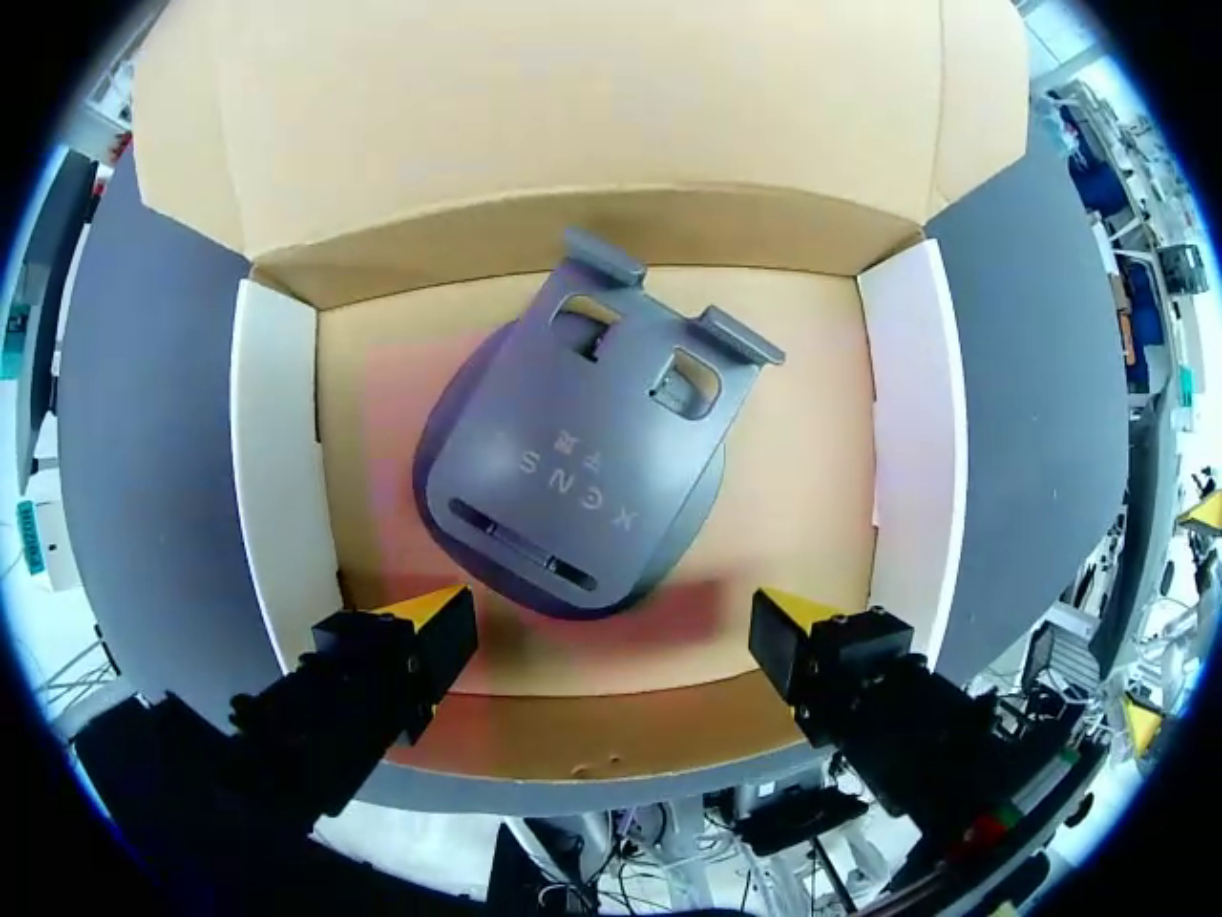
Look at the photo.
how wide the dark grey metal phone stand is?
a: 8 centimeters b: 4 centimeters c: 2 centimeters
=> a: 8 centimeters
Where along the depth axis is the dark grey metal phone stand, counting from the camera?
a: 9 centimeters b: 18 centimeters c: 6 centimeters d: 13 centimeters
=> a: 9 centimeters
